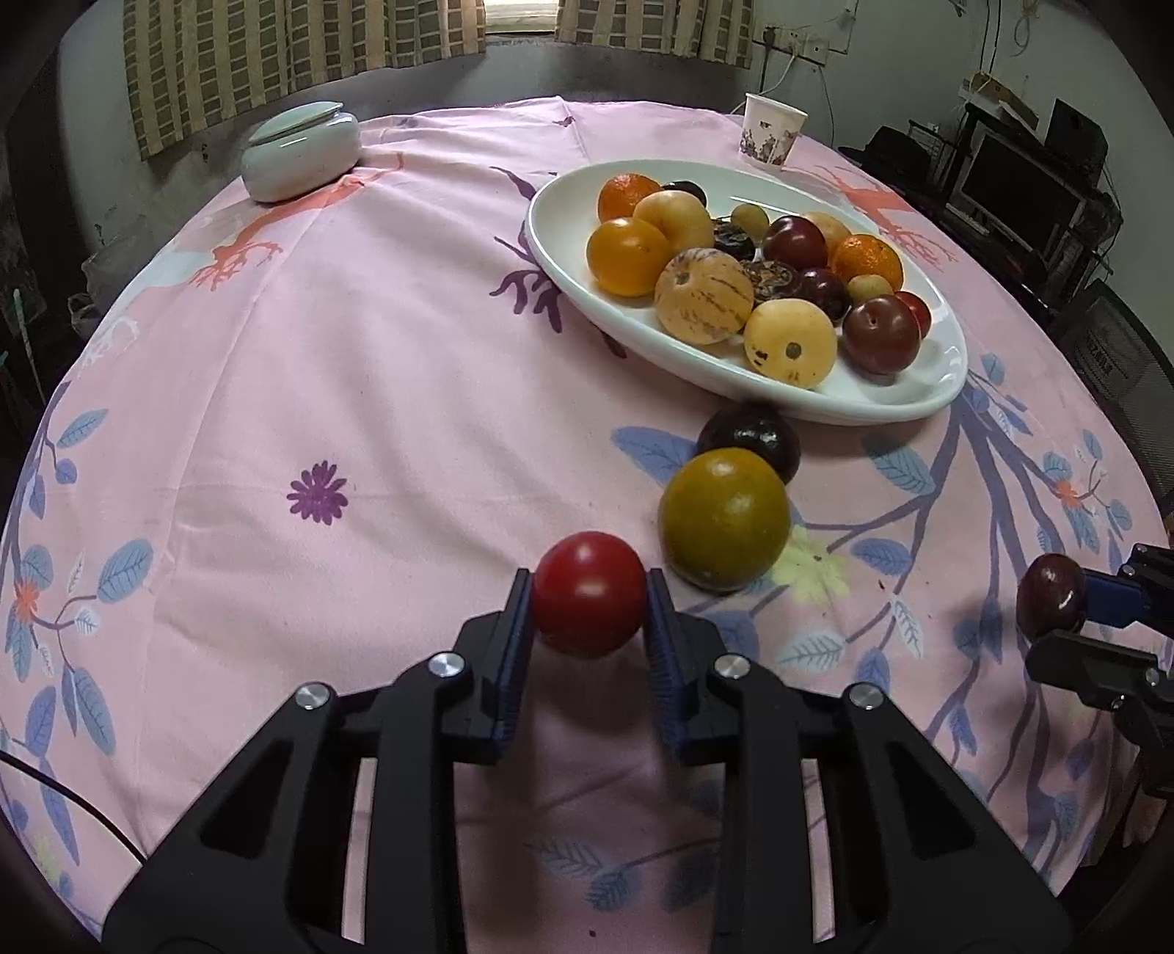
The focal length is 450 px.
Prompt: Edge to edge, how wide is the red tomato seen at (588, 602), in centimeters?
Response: 2.8 centimeters

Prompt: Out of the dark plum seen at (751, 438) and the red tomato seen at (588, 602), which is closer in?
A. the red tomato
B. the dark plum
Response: A.

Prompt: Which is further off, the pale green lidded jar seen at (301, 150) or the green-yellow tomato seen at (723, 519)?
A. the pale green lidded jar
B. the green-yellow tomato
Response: A.

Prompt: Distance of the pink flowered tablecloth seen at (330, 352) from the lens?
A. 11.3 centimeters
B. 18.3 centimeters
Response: B.

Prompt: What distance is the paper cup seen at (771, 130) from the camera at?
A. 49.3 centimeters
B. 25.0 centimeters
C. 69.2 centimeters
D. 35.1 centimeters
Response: D.

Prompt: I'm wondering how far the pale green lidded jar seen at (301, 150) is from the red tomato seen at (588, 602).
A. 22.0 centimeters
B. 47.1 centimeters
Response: B.

